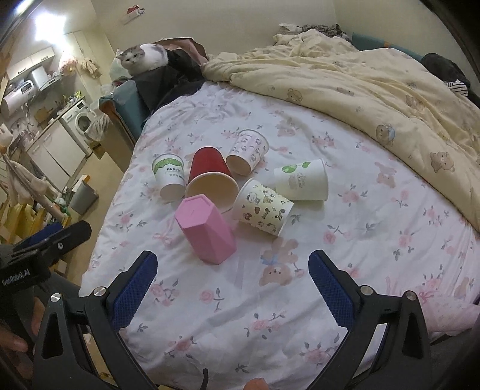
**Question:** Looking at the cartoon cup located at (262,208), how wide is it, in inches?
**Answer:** 2.9 in or so.

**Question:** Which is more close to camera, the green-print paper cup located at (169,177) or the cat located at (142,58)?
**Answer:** It's the green-print paper cup.

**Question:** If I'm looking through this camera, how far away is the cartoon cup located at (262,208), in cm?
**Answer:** The camera is 24.0 cm from the cartoon cup located at (262,208).

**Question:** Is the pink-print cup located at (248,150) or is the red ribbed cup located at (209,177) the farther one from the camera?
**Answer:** The pink-print cup sits farther back.

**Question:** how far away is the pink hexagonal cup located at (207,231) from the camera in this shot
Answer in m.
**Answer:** It's roughly 0.211 m from the lens.

